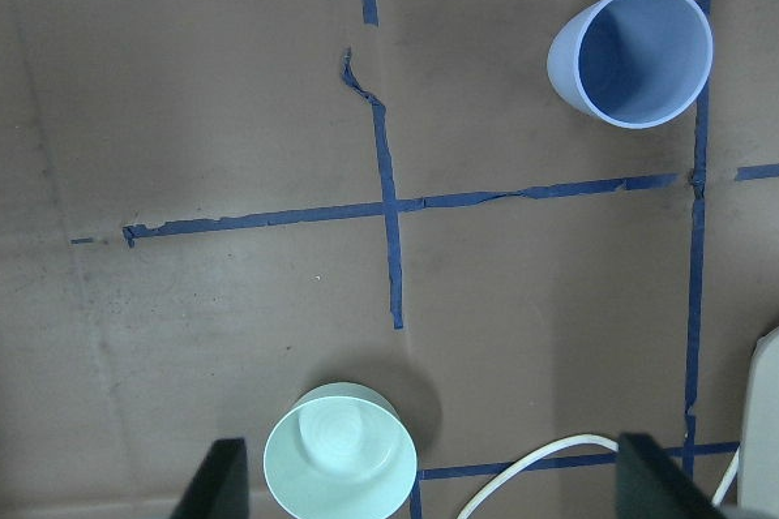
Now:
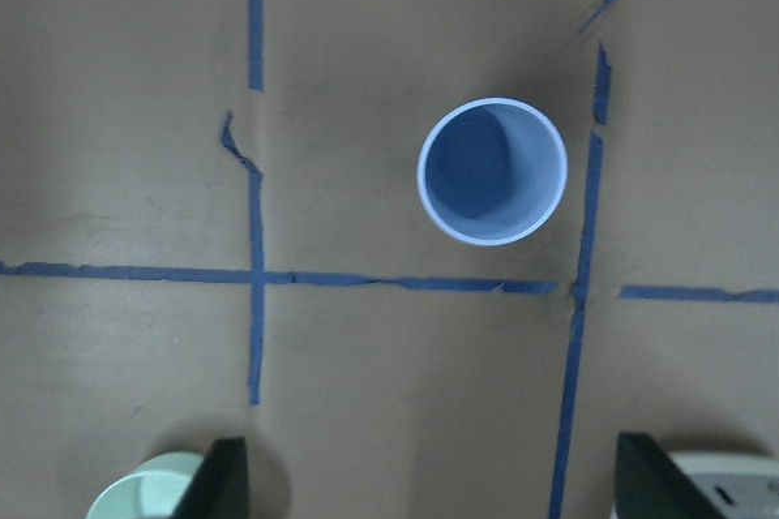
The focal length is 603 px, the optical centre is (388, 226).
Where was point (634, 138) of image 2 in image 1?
[740, 23]
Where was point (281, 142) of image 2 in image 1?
[400, 72]
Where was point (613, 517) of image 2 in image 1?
[750, 388]
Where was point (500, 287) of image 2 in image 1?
[623, 186]
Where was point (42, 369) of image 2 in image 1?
[193, 323]
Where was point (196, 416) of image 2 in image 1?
[343, 348]
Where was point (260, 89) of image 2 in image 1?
[375, 23]
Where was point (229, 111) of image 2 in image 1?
[347, 48]
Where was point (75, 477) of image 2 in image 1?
[234, 422]
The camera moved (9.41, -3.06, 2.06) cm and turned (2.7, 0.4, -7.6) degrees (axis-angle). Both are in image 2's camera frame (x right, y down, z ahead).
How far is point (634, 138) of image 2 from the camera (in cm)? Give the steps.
Match in image 1: (740, 23)
Lens distortion: small
With the camera's turn undone = (740, 23) rotated by (-2.7, -0.4, 7.6) degrees = (751, 102)
Parallax in x = 751 - 634 = 117 px
Pixels from centre = 751 - 388 = 363 px
Depth = (focal length × move right - pixels from centre × move ahead) / parallax = (603 × 9.41 - 363 × 2.06) / 117 = (5674.23 - 747.78) / 117 = 4926.45 / 117 = 42.1 cm
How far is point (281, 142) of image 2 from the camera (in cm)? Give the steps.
Match in image 1: (400, 72)
Lens distortion: small
With the camera's turn undone = (400, 72) rotated by (-2.7, -0.4, 7.6) degrees = (414, 104)
Parallax in x = 414 - 281 = 133 px
Pixels from centre = 414 - 388 = 26 px
Depth = (focal length × move right - pixels from centre × move ahead) / parallax = (603 × 9.41 - 26 × 2.06) / 133 = (5674.23 - 53.56) / 133 = 5620.67 / 133 = 42.3 cm
